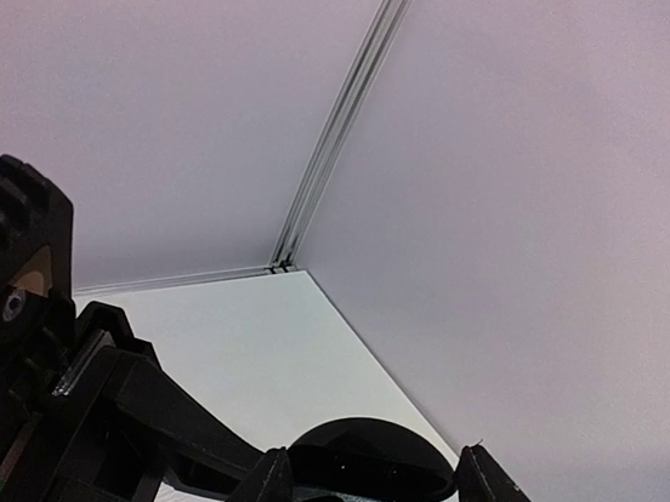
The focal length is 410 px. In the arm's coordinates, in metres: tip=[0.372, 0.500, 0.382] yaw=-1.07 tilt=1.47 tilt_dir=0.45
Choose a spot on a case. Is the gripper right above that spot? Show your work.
Case: at (368, 451)
Spot straight below the gripper: (370, 473)
Offset right in the picture: about -0.003 m
Offset up in the picture: about 0.004 m
Picture right, in the arm's axes = (cos(yaw), sin(yaw)) = (cos(-1.07), sin(-1.07)) = (0.480, -0.877)
Picture up, in the arm's axes = (-sin(yaw), cos(yaw)) = (0.877, 0.480)
Move = offset right * picture right + offset up * picture up = -0.003 * (0.480, -0.877) + 0.004 * (0.877, 0.480) = (0.002, 0.005) m
Goal = tip + move = (0.372, 0.500) + (0.002, 0.005) = (0.374, 0.505) m
Length of the move = sqrt(0.002^2 + 0.005^2) = 0.005 m
Lined up (within 0.02 m)? 0.005 < 0.02, so yes
